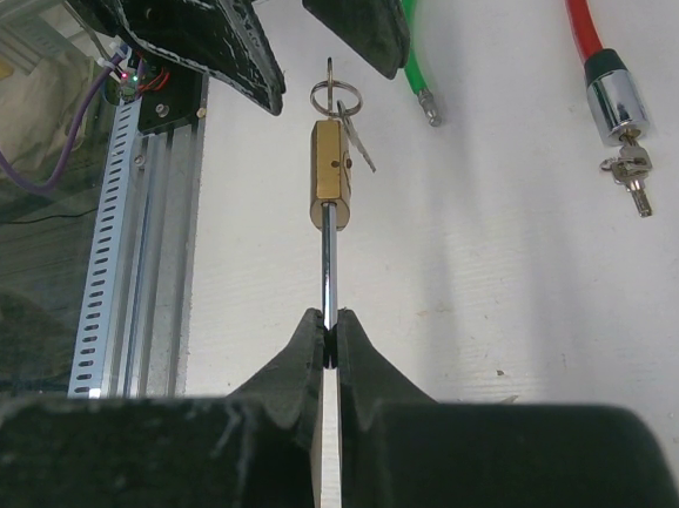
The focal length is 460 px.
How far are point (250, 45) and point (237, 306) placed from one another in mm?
245

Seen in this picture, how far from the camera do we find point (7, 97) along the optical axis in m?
0.909

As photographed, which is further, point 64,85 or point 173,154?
point 64,85

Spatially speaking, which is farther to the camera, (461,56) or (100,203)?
(100,203)

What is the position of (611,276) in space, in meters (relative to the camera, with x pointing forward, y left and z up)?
(0.269, -0.161, -0.013)

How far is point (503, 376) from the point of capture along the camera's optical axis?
0.272 meters

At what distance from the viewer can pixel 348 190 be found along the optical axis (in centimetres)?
14.1

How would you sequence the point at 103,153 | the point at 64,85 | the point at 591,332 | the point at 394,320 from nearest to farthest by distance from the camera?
the point at 591,332 < the point at 394,320 < the point at 103,153 < the point at 64,85

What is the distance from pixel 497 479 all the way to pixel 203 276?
36.8 centimetres

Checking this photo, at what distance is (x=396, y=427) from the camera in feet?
0.110

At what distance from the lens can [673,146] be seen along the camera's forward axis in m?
0.281

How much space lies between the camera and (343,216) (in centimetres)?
13.9

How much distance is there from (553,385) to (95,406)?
0.275 metres

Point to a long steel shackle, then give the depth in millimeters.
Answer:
(329,256), 136 millimeters

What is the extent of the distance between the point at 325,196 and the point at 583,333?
0.677 feet

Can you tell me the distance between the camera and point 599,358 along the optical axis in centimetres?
25.7

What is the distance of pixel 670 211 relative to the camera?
27.0cm

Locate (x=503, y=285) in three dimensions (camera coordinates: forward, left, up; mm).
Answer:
(290, -104, -20)
